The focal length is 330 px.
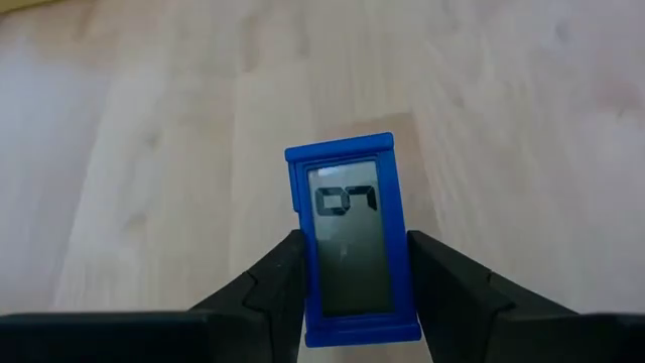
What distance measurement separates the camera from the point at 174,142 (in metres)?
0.18

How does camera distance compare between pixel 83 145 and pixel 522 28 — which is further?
pixel 83 145

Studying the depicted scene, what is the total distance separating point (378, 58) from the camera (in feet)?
0.56

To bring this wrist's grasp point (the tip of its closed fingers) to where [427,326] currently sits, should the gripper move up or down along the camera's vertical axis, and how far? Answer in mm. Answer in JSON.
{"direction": "down", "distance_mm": 19}

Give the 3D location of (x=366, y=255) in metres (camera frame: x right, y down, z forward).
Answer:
(0.012, 0.021, 0.098)

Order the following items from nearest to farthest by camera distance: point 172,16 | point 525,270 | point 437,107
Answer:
point 525,270, point 437,107, point 172,16

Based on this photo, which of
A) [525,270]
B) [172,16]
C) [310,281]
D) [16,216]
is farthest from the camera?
[172,16]

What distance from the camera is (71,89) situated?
0.22m

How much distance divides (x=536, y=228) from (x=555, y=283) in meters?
0.02

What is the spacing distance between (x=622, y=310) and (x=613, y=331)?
9.8cm

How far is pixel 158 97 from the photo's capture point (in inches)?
7.72

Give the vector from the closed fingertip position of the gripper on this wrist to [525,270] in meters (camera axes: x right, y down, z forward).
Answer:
(0.062, 0.012, 0.007)

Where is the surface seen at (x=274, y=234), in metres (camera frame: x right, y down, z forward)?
(-0.022, 0.022, 0.144)

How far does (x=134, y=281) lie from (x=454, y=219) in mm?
144

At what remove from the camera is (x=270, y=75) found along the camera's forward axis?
0.18m

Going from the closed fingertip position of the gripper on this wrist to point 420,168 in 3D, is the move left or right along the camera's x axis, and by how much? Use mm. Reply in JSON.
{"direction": "right", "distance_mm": 31}

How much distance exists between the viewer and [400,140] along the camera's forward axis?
5.86 inches

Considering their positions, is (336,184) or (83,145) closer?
(336,184)

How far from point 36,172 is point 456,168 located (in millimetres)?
235

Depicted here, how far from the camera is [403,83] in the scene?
0.529 ft

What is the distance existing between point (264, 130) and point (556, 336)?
0.483 ft

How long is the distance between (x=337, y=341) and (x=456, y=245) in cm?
6.1

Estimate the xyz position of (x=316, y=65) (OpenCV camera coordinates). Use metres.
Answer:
(-0.004, -0.066, 0.178)

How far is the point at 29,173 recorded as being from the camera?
0.638ft

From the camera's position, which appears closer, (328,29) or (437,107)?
(437,107)

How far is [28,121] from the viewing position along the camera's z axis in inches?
8.45

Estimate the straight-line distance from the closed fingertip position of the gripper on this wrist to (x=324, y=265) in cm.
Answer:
1.6
